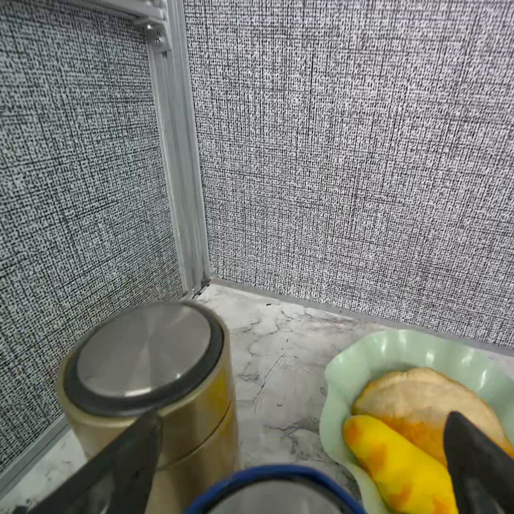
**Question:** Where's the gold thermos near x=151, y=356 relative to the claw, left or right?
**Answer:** Left.

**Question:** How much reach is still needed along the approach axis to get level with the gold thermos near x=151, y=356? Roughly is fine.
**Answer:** Roughly 2 centimetres.

